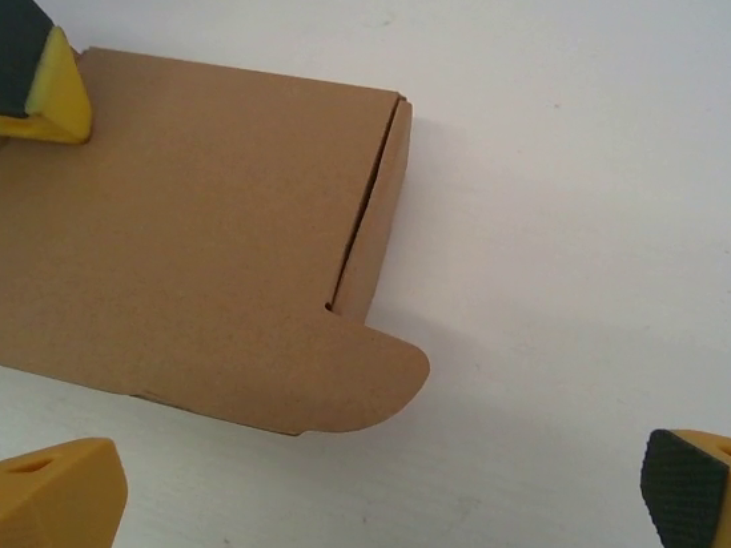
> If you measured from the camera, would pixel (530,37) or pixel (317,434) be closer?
pixel (317,434)
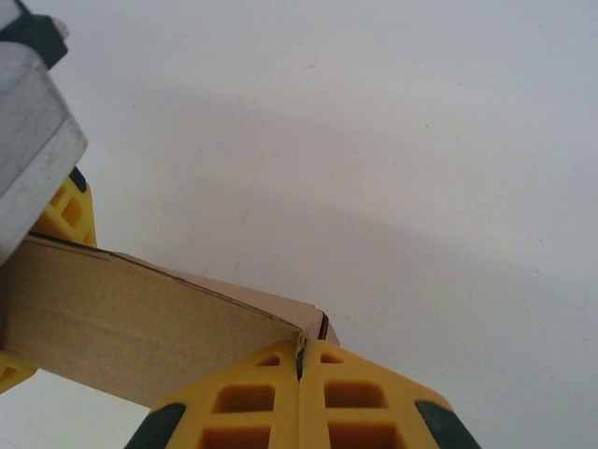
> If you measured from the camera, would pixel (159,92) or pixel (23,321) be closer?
pixel (23,321)
